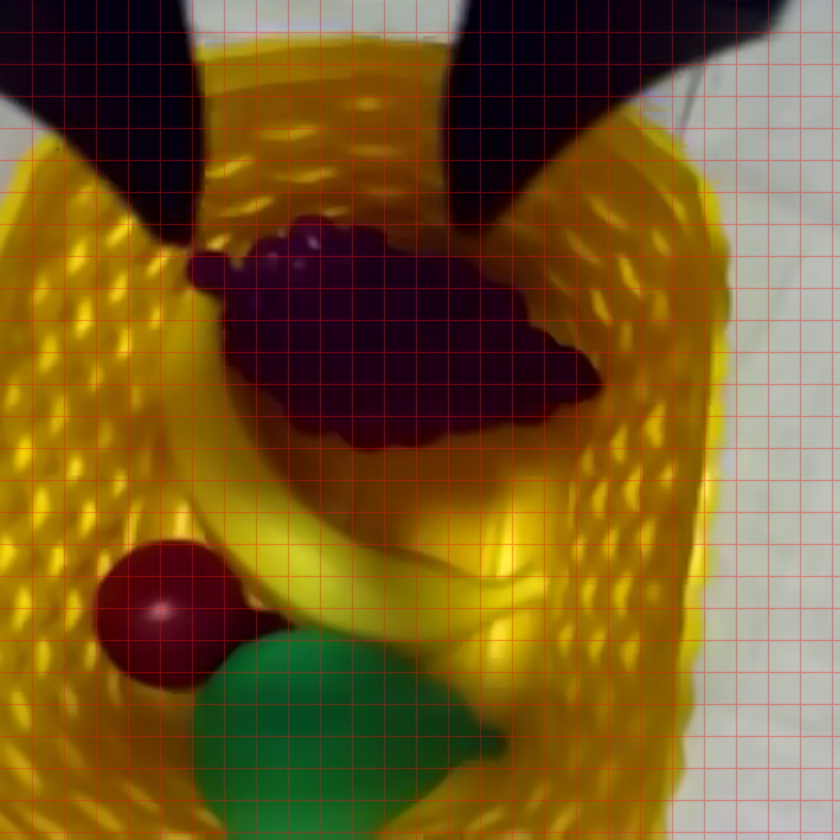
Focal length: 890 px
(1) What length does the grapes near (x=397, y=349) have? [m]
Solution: About 0.120 m.
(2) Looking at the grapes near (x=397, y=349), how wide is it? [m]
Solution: I'd put it at 0.060 m.
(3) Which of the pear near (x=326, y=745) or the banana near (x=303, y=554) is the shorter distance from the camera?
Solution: Should be the pear.
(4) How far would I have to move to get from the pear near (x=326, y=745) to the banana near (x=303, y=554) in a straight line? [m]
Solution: That's roughly 0.056 m.
